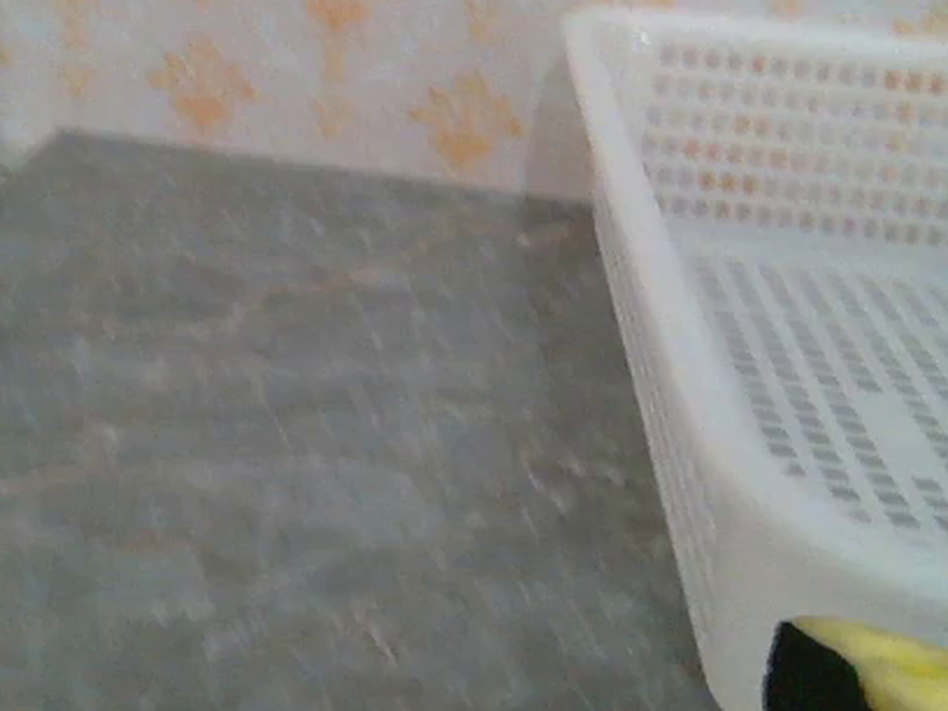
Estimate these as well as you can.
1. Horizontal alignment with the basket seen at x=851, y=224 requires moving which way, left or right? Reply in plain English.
My answer: right.
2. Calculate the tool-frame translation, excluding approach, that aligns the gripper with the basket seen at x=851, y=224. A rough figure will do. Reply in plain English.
It's 9 in to the right and 3 in down in the gripper's frame.
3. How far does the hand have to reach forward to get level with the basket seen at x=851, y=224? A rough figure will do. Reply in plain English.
14 in along the approach axis.
